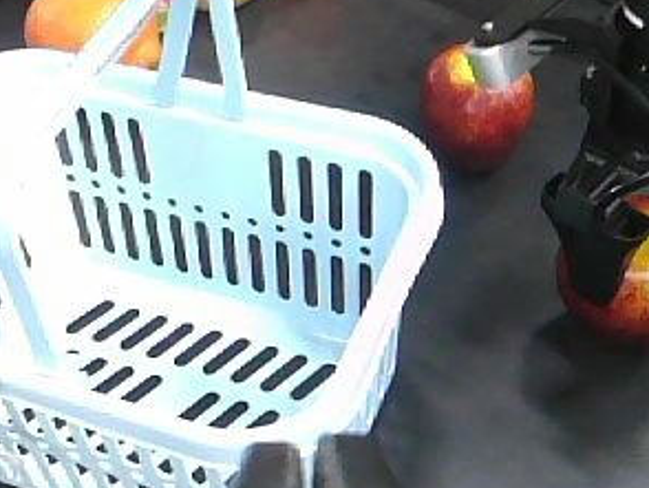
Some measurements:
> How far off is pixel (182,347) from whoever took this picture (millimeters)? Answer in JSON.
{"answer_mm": 622}
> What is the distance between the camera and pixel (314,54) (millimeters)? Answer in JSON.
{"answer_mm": 815}
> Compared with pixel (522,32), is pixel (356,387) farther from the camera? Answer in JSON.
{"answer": false}
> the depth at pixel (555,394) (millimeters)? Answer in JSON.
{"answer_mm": 593}
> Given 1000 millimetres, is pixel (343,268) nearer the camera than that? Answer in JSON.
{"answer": true}
